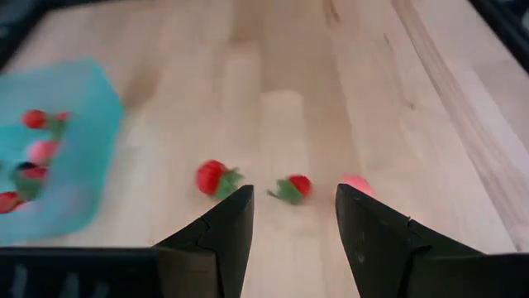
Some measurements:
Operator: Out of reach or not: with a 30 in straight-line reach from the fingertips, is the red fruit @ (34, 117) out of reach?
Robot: no
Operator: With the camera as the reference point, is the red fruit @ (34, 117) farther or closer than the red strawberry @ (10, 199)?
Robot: farther
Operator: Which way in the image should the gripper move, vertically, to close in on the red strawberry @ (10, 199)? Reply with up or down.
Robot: down
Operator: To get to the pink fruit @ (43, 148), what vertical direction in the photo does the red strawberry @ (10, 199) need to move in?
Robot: up
